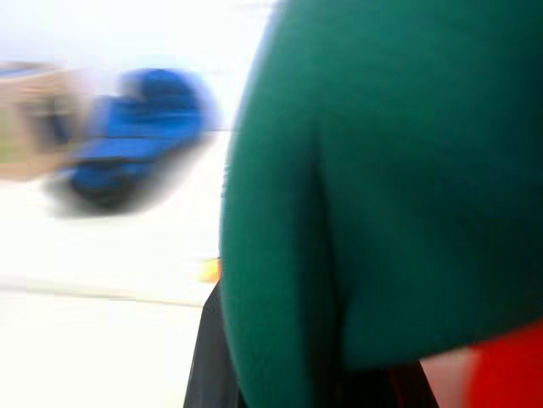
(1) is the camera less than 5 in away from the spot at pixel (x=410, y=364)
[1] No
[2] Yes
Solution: 2
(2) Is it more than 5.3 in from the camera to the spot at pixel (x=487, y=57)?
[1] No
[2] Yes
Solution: 1
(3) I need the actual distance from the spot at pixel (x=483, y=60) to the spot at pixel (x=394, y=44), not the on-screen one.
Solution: 0.6 in.
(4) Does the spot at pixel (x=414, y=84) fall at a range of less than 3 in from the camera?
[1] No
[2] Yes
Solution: 2
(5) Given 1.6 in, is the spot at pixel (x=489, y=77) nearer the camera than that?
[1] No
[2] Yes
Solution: 1
